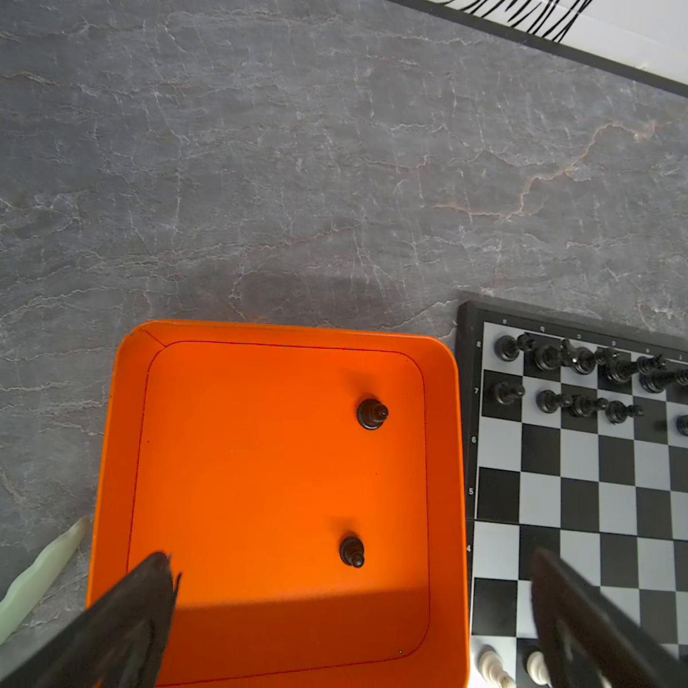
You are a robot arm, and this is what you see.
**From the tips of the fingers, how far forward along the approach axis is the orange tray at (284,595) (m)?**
Roughly 0.086 meters.

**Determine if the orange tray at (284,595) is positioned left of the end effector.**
yes

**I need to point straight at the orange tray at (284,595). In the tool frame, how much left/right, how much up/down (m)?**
Left by 0.041 meters / down by 0.141 meters.

